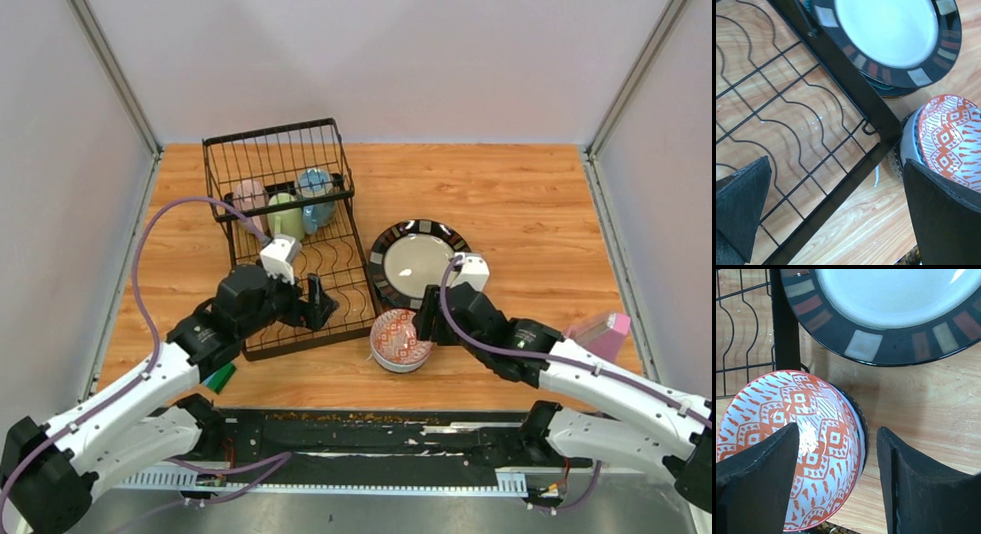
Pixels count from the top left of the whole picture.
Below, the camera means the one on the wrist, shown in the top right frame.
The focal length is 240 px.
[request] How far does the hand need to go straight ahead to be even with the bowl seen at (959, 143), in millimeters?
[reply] around 79 mm
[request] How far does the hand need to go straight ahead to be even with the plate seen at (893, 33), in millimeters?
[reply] around 230 mm
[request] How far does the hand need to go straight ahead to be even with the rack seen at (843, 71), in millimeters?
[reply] around 153 mm
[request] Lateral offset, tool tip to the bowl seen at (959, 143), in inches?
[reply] 5.3 in to the right
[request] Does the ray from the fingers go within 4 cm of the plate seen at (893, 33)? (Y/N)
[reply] N
